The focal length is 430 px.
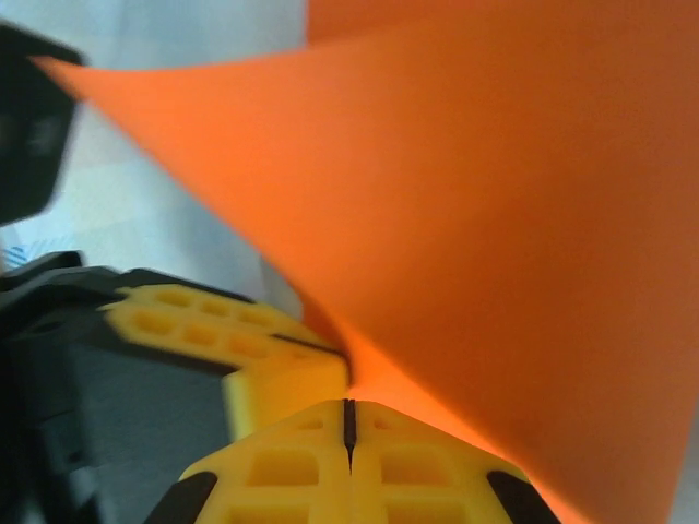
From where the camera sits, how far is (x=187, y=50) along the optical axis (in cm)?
13.2

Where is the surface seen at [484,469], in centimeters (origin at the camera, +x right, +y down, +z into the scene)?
(2.1, 3.1, 6.3)

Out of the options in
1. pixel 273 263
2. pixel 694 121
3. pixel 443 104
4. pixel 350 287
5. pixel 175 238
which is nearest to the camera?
pixel 694 121

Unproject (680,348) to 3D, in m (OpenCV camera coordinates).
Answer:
(0.051, 0.013, 0.065)

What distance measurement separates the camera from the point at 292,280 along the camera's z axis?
0.131 metres

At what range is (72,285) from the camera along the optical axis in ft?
0.370

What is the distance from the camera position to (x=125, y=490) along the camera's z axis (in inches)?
3.96

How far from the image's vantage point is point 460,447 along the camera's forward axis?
0.070 metres

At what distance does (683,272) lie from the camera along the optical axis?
0.202 ft

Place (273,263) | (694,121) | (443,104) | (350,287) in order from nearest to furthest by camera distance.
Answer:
(694,121) → (443,104) → (350,287) → (273,263)

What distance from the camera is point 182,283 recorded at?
0.442 feet

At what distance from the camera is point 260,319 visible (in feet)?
0.425

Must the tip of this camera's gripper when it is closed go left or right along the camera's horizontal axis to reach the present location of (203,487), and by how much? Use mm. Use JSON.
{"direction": "left", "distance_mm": 21}

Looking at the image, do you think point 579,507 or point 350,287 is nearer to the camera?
point 579,507

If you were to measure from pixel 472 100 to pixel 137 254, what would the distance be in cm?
20.4

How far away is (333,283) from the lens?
0.117 metres

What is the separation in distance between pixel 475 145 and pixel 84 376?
0.306 feet

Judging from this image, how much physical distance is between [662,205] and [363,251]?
0.199 ft

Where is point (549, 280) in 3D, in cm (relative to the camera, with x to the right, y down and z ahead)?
(3.6, 0.3, 7.6)

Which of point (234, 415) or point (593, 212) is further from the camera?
point (234, 415)

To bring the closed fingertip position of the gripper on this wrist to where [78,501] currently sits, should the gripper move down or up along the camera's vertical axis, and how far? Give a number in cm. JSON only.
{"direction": "down", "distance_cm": 2.6}

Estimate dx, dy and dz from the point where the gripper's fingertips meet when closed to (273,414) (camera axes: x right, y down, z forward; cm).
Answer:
(-1.8, 0.1, 0.8)

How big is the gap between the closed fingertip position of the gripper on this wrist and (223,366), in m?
0.031

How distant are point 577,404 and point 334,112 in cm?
7.8

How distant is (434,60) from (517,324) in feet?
0.171

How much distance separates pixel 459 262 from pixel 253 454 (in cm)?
5.3

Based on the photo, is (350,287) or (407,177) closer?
(407,177)
